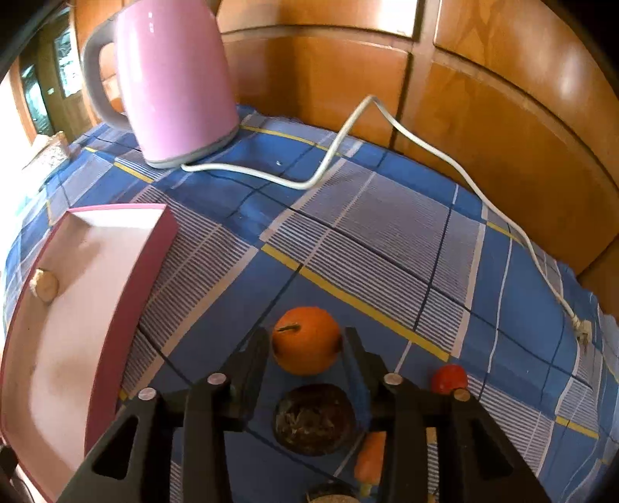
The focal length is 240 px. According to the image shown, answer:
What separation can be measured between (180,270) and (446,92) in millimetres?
330

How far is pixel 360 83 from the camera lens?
0.230m

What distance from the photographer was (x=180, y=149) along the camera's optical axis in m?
0.226

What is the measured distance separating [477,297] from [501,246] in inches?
2.87

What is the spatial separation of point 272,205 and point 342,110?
197 mm

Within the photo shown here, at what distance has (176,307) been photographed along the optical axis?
14.9cm

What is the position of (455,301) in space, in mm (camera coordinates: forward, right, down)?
(164, 122, 25)

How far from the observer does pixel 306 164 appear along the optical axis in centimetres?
23.7

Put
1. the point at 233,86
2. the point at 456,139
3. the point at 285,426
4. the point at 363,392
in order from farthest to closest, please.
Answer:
the point at 233,86
the point at 456,139
the point at 285,426
the point at 363,392

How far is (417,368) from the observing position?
0.138 m

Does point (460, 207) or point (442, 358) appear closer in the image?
point (442, 358)

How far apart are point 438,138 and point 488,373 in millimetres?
264

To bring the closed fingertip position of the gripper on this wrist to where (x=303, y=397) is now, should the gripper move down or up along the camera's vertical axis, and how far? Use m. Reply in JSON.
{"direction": "down", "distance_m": 0.029}

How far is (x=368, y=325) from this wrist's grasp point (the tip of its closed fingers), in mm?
48

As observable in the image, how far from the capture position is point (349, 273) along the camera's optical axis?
0.564 ft

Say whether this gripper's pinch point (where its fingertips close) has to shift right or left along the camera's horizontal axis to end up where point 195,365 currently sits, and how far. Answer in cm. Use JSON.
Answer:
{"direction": "left", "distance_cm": 7.0}

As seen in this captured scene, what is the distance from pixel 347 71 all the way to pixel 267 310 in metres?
0.301

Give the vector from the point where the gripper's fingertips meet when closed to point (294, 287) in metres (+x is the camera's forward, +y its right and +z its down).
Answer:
(0.034, -0.008, -0.024)

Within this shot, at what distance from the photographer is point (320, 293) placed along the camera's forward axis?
163 mm

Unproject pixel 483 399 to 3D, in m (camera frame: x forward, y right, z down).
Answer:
(0.121, 0.135, 0.097)

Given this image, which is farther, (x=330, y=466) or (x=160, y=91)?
(x=160, y=91)

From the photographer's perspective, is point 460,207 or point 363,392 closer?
point 363,392

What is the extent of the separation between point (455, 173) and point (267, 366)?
287 mm

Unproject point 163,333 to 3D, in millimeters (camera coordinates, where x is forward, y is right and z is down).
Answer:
(138, -96, 43)

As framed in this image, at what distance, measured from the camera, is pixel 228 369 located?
8.5 centimetres

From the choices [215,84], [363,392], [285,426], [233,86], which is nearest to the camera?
[363,392]

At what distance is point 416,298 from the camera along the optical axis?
0.164 meters
